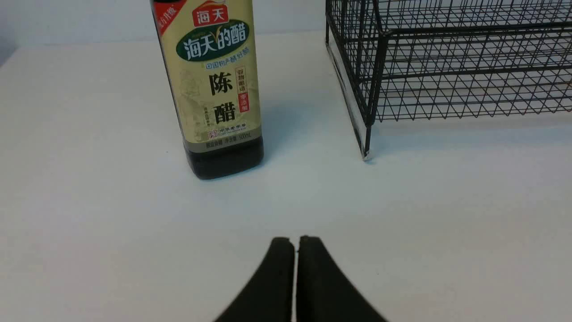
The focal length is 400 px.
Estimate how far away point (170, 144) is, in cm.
40.6
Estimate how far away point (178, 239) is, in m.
0.32
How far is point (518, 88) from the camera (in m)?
0.46
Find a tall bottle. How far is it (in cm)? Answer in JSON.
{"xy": [205, 30], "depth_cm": 27.9}
